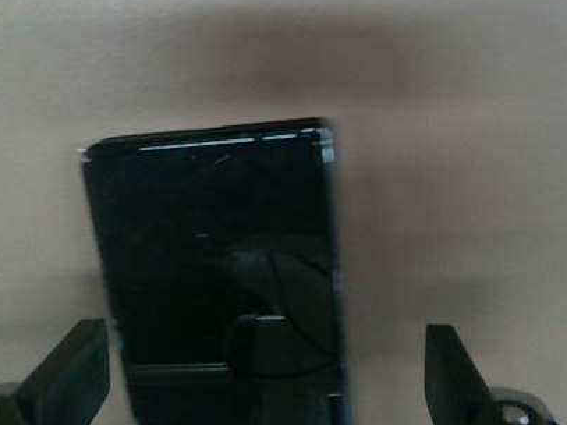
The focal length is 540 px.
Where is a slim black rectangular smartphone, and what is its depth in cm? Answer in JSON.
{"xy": [215, 229], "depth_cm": 15.8}
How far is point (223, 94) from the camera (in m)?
0.158
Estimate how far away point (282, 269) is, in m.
0.161
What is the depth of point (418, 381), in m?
0.183
